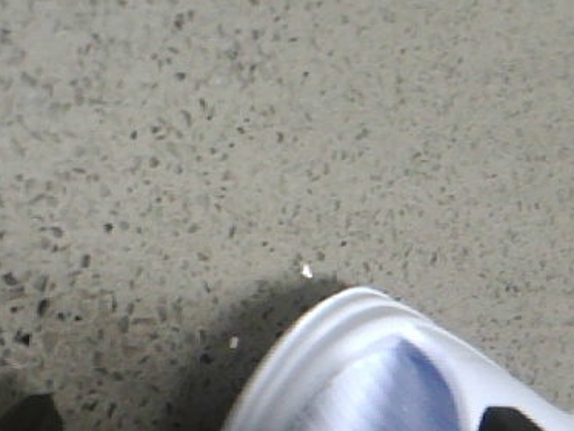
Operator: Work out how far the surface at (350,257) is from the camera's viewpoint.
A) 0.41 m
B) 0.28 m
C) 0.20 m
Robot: C
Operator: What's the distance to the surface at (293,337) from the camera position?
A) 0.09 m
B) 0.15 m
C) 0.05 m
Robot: B
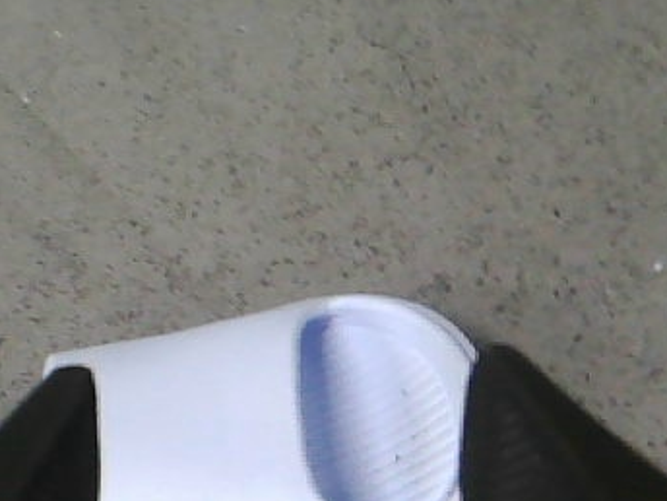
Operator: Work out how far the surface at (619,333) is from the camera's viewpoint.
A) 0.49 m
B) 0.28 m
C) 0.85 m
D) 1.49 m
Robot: B
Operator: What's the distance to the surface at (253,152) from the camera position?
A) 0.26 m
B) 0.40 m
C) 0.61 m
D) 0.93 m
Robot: B
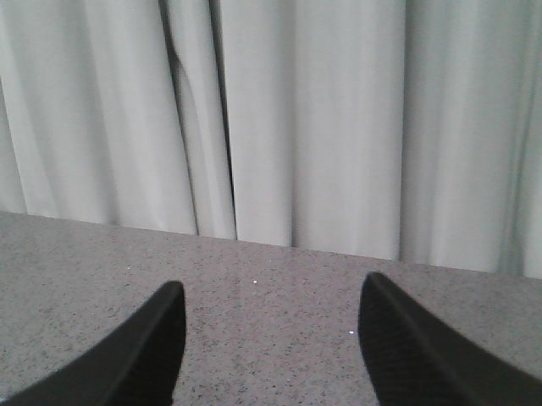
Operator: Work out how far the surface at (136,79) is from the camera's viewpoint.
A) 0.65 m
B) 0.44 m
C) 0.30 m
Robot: A
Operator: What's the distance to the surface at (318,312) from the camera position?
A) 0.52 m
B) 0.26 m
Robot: A
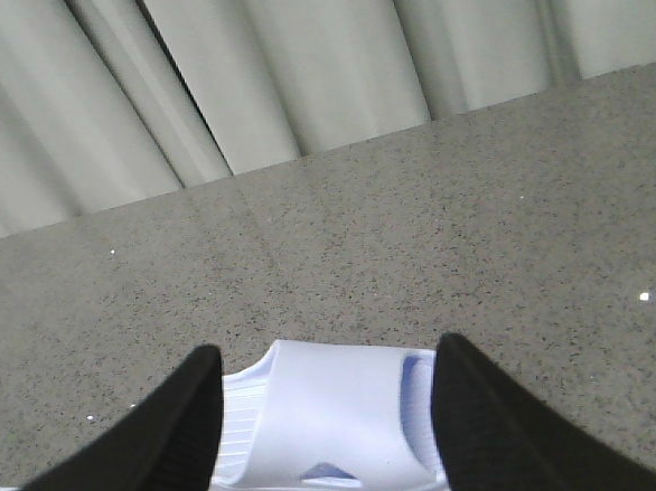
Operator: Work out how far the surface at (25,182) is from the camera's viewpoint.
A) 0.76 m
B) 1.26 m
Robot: A
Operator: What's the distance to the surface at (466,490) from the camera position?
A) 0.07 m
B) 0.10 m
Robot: B
